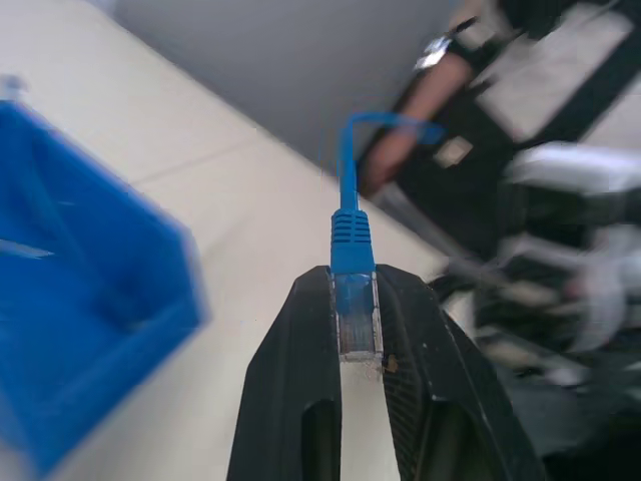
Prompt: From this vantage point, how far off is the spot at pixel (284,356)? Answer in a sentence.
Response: In camera coordinates, the spot at pixel (284,356) has a depth of 6.5 centimetres.

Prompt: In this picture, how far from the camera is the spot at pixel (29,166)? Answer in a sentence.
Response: From where the picture was taken, the spot at pixel (29,166) is about 25.8 centimetres away.

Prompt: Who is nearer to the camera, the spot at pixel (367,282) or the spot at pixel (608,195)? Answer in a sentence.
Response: In the comparison between the spot at pixel (367,282) and the spot at pixel (608,195), the closer to the camera is the spot at pixel (367,282).

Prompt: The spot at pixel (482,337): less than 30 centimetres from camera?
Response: Yep

